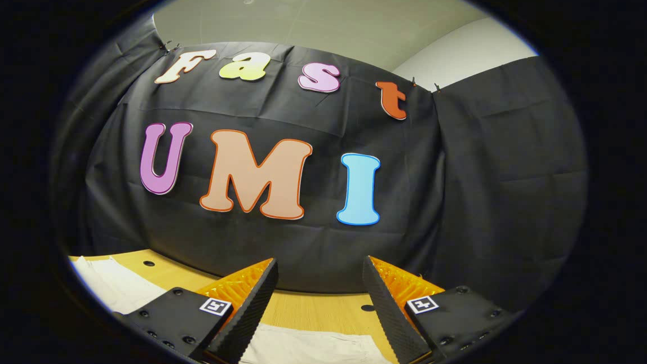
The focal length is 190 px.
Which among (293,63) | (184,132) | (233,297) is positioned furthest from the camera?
(293,63)

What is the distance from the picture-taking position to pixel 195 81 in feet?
1.61

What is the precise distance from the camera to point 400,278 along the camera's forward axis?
10.5 cm

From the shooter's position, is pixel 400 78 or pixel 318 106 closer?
pixel 318 106

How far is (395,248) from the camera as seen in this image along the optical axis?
2.120 ft

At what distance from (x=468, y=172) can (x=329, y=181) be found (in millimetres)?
695

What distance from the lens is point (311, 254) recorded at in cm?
56.5

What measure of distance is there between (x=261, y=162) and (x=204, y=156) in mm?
206

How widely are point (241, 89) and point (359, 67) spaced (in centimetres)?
59.5

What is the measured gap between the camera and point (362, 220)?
0.62 metres

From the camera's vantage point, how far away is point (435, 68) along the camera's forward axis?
3.397 feet

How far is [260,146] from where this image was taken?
0.54 meters

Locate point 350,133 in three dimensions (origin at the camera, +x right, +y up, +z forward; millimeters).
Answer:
(100, 206, 644)

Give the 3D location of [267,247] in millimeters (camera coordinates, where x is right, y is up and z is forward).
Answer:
(-185, -247, 542)

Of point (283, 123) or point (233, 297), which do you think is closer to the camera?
point (233, 297)

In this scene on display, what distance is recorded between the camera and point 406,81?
32.73 inches

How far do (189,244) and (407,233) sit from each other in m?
0.88

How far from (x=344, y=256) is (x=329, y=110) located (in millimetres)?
604

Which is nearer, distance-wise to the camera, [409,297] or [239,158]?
[409,297]

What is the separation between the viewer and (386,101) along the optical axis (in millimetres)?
732

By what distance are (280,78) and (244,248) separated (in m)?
0.73

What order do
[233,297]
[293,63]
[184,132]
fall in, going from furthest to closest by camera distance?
1. [293,63]
2. [184,132]
3. [233,297]

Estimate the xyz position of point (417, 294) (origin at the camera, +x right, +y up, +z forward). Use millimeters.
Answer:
(58, -79, 79)
